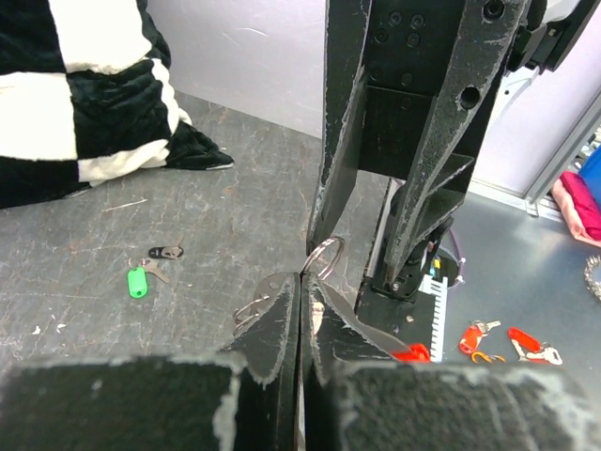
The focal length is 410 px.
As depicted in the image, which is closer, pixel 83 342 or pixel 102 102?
pixel 83 342

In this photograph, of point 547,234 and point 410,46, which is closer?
point 410,46

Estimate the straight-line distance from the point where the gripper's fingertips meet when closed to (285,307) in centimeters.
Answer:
4.3

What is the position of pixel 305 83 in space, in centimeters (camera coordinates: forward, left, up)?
(86.4, -1.1, 30.3)

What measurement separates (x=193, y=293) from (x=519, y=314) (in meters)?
0.496

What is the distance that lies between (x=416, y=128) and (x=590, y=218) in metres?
0.791

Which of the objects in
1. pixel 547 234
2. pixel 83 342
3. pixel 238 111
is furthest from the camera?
pixel 238 111

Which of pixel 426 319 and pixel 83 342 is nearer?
pixel 83 342

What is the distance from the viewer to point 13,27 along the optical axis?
533mm

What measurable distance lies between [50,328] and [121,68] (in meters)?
0.384

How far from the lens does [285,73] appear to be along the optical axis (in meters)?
0.863

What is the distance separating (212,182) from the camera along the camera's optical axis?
720 millimetres

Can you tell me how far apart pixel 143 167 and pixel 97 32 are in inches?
8.48

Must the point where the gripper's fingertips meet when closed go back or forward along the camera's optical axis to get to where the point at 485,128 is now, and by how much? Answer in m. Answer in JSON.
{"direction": "forward", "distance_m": 0.037}

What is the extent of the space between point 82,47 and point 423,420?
68.1cm

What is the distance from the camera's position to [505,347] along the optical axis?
0.577m

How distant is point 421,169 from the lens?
0.544 ft

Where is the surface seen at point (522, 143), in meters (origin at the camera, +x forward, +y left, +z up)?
(0.799, -0.443, 0.164)

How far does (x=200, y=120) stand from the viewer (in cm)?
85.1

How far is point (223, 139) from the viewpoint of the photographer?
0.818 meters

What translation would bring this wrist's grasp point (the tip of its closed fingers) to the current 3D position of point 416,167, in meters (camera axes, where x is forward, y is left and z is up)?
(0.018, -0.048, 0.043)

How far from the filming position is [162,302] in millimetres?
535

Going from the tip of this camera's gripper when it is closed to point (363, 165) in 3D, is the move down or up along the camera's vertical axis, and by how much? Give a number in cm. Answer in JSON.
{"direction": "up", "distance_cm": 5.3}

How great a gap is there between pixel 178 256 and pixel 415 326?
1.164ft

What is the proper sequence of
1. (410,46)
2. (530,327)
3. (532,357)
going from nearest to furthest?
(410,46) < (532,357) < (530,327)

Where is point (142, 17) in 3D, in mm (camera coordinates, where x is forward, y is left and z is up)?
(660, 257, 338)

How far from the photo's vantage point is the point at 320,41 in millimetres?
801
